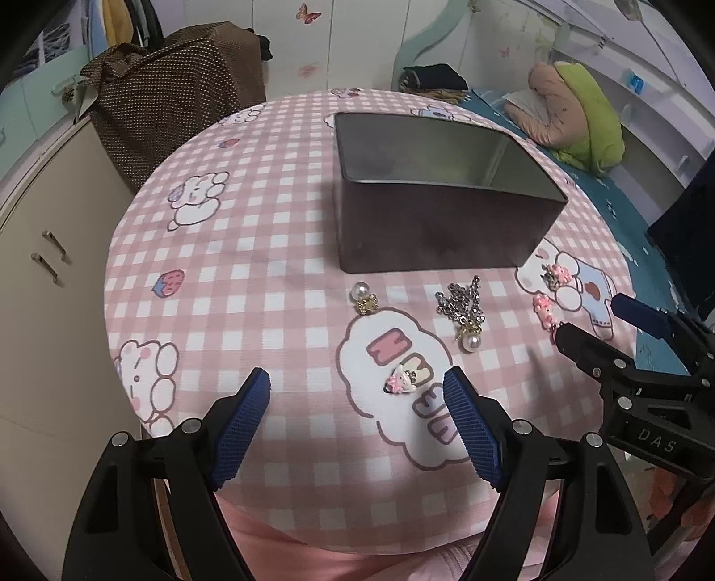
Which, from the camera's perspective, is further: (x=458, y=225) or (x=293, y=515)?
(x=458, y=225)

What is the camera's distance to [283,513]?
0.099m

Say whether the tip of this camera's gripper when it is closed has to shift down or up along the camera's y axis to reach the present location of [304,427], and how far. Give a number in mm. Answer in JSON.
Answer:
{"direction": "down", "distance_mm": 28}

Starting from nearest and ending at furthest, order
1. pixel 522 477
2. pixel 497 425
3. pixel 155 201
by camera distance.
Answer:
pixel 522 477, pixel 497 425, pixel 155 201

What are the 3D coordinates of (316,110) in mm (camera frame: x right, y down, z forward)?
(-60, -267, 320)

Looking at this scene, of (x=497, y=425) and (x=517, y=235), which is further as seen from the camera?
(x=517, y=235)

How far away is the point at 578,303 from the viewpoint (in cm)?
17.5

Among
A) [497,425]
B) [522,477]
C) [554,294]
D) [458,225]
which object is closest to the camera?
[522,477]

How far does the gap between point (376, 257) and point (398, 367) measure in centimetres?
6.5

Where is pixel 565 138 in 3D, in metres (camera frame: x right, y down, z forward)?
(1.019, -0.796, 0.898)

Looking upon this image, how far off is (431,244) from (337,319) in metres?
0.070

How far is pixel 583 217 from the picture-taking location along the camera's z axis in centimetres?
24.4

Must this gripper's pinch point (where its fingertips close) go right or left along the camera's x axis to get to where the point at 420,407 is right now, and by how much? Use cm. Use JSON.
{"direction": "right", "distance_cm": 3.2}

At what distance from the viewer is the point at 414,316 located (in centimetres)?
16.1

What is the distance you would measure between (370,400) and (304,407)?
0.110 ft

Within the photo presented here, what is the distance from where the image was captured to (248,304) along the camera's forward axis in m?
0.157

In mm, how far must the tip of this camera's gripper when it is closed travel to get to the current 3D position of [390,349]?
26

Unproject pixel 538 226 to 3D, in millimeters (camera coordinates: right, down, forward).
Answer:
(117, -48, 149)

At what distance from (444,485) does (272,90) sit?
5.552 ft

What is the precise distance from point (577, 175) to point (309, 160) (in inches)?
55.65

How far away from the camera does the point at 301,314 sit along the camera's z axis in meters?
0.156

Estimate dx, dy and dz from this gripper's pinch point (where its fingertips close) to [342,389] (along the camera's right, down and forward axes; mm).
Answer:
(-8, 11, 5)

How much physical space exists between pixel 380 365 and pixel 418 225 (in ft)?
0.253

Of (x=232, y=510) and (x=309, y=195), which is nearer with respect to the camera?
(x=232, y=510)

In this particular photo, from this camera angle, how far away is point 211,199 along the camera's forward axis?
0.207m

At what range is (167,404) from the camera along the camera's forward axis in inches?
4.70

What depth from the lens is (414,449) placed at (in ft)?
0.396
